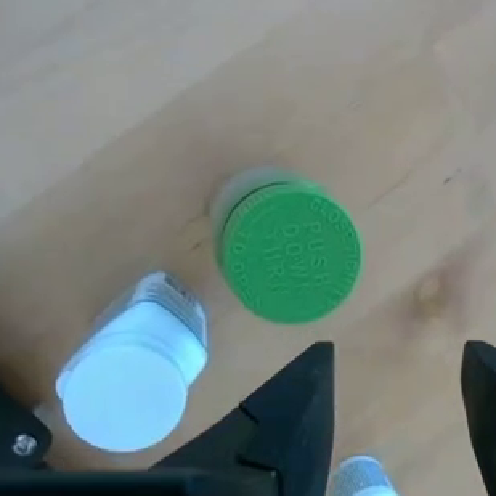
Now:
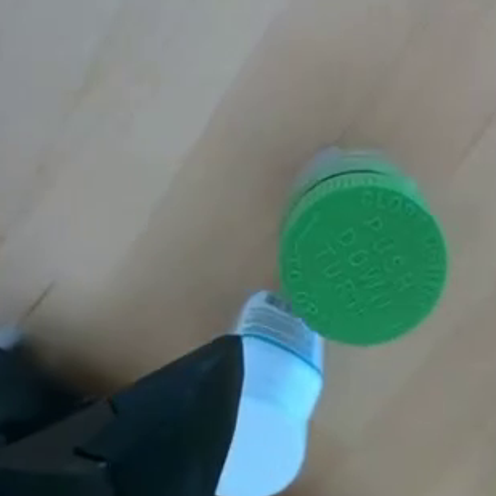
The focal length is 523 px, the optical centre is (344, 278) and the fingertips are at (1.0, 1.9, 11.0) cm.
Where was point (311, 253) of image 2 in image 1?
[259, 234]
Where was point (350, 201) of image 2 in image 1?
[302, 203]
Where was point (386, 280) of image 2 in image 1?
[309, 273]
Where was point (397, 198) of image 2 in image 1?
[337, 212]
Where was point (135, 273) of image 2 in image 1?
[32, 221]
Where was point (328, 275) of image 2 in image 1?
[266, 256]
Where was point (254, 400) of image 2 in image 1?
[152, 354]
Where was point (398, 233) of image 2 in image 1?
[330, 239]
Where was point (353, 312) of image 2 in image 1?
[276, 292]
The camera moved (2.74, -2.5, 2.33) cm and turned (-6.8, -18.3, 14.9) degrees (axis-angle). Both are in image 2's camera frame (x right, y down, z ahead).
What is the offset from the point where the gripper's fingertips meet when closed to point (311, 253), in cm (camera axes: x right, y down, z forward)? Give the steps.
Same point in image 1: (259, 234)
Lens distortion: small
Corrected for the turn = (259, 234) rotated by (6.8, 18.3, -14.9) degrees = (409, 173)
Parallax in x = 409 - 311 = 98 px
Pixels from centre = 409 - 344 = 65 px
Depth = (focal length * move right - pixels from centre * move ahead) / parallax = (523 * 2.74 - 65 * 2.33) / 98 = (1433.02 - 151.45) / 98 = 1281.57 / 98 = 13.1 cm
Right of the camera = (x - centre x) * depth / focal length = (311 - 344) * 13.1 / 523 = -0.8 cm
Down from the camera = (y - centre y) * depth / focal length = (253 - 278) * 13.1 / 523 = -0.6 cm
From the fingertips = (right, down, depth) - fingertips = (-0.8, -0.6, 13.1) - (1.0, 1.9, 11.0) = (-1.8, -2.5, 2.1) cm
Is that point where the fingertips would close? no
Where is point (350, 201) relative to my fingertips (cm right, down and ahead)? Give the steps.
Same point in image 1: (302, 203)
Lens distortion: small
Corrected for the turn = (302, 203) rotated by (6.8, 18.3, -14.9) degrees = (443, 128)
Parallax in x = 443 - 350 = 93 px
Pixels from centre = 443 - 344 = 99 px
Depth = (focal length * move right - pixels from centre * move ahead) / parallax = (523 * 2.74 - 99 * 2.33) / 93 = (1433.02 - 230.67) / 93 = 1202.35 / 93 = 12.9 cm
Right of the camera = (x - centre x) * depth / focal length = (350 - 344) * 12.9 / 523 = 0.1 cm
Down from the camera = (y - centre y) * depth / focal length = (201 - 278) * 12.9 / 523 = -1.9 cm
From the fingertips = (right, down, depth) - fingertips = (0.1, -1.9, 12.9) - (1.0, 1.9, 11.0) = (-0.9, -3.8, 1.9) cm
Is that point where the fingertips would close? no
